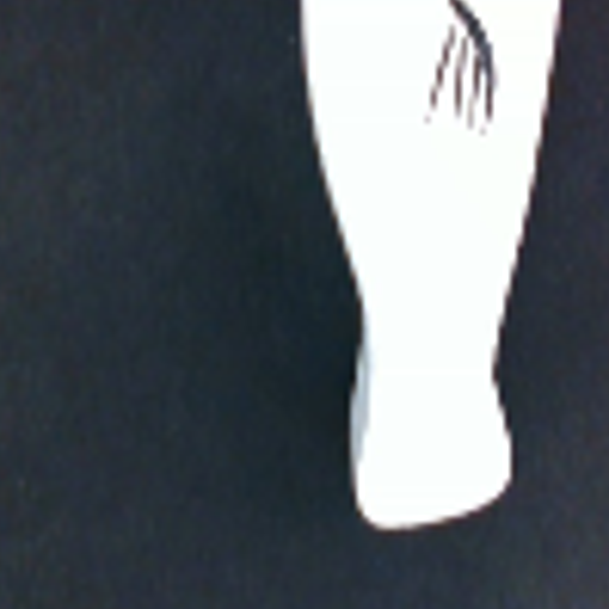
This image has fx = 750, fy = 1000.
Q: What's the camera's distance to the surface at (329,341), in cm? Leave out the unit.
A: 12
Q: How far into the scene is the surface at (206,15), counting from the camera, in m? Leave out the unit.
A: 0.10
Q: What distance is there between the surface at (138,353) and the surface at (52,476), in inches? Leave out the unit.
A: 1
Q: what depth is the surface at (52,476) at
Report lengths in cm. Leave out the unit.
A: 14
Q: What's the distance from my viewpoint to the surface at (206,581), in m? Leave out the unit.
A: 0.15
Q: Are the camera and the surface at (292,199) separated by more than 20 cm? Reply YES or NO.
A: NO
